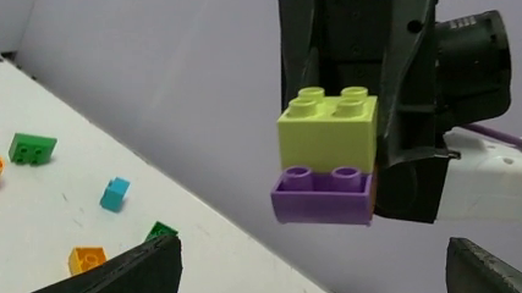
Input: Does moving the gripper forward 3 centimetres result in the fingertips passing the purple lego near [306, 195]? Return a boolean.
Output: True
Input: How should the purple lego near [306, 195] be displaced, using the camera's left/right, up/down and forward/back directions, so that it sits where the green lego near [325, 132] is? A rough figure will do.
Output: 1 centimetre right; 2 centimetres up; 1 centimetre forward
